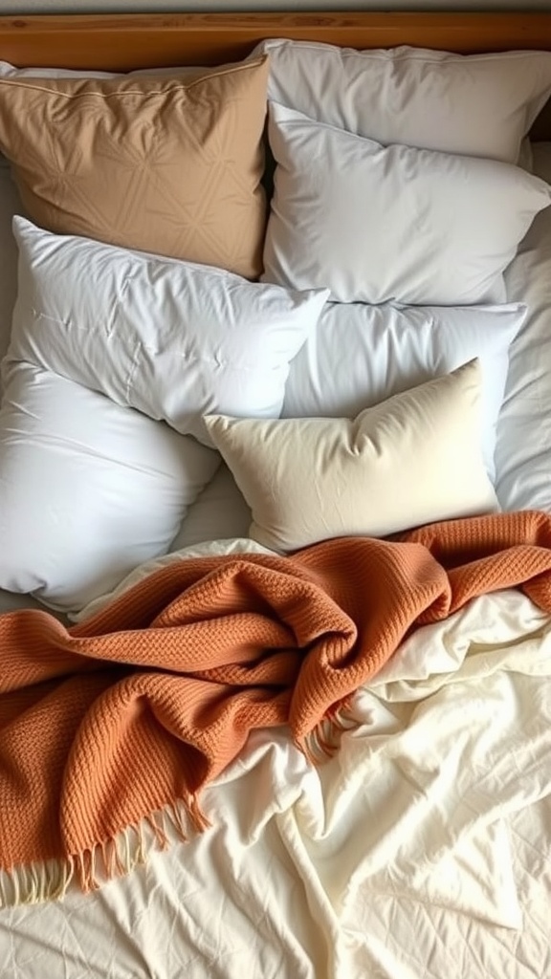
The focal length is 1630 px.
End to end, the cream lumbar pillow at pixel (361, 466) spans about 49 cm.
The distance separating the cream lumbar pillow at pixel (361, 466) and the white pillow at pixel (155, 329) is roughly 53 cm.
